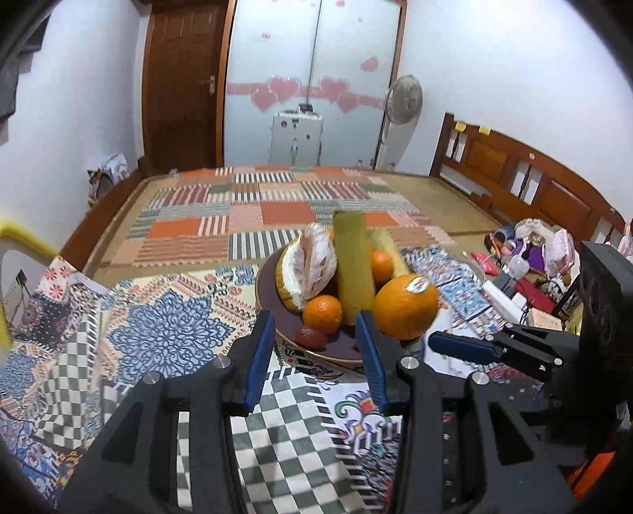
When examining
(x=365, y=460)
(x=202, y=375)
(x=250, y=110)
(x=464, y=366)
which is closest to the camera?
(x=202, y=375)

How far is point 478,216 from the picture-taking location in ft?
3.72

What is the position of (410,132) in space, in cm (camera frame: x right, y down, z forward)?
(80.5, -105.4, 179.4)

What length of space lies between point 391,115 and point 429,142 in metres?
0.37

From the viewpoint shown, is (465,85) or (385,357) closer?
(385,357)

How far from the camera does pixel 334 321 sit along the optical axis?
209mm

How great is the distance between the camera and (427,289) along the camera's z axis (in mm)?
185

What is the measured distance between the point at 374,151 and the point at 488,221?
1421 mm

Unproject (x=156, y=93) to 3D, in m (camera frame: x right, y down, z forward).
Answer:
(-1.660, -1.664, 1.674)

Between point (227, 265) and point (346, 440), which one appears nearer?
point (346, 440)

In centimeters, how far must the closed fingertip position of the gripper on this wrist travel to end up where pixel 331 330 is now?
8.8

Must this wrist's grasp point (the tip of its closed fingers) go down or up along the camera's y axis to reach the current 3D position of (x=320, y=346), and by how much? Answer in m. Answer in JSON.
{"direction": "down", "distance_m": 0.042}

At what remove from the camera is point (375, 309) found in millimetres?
202

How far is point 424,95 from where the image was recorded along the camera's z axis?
1533 mm

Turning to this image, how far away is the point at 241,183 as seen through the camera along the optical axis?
102.8 cm

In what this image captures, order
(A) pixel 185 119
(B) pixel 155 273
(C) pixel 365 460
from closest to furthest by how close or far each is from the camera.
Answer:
(C) pixel 365 460, (B) pixel 155 273, (A) pixel 185 119

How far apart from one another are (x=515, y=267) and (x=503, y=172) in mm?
864

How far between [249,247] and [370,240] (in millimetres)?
433

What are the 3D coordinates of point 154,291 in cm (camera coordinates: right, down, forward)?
(-20.3, 4.6, 25.1)

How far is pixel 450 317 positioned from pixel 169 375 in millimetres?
319

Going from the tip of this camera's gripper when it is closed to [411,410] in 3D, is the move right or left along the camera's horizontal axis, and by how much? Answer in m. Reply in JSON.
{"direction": "right", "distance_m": 0.028}

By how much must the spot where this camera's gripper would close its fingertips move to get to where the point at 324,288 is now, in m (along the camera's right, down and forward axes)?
(0.007, -0.002, 0.102)

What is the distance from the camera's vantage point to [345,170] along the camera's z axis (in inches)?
53.30

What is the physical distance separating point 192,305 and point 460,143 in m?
1.75

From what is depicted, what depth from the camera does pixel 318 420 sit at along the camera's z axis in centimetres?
16.2

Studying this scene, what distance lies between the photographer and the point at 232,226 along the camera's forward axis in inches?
28.76

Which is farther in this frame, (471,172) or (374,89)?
(374,89)
